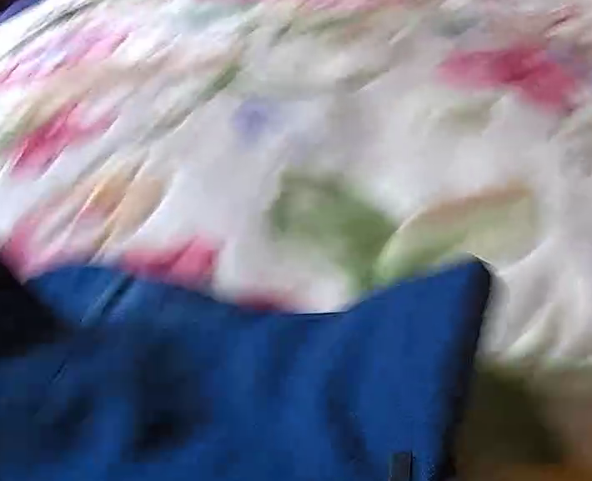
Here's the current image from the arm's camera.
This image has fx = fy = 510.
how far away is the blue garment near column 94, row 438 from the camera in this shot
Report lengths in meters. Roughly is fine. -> About 0.17 meters from the camera.
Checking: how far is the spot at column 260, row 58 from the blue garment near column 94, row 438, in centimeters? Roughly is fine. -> Roughly 42 centimeters.
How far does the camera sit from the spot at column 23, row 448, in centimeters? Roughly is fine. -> Around 18 centimeters.
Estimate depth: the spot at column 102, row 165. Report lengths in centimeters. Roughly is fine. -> 37 centimeters or so.
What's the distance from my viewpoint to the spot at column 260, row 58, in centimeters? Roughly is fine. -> It's about 50 centimeters away.
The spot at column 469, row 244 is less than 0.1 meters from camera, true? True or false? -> False
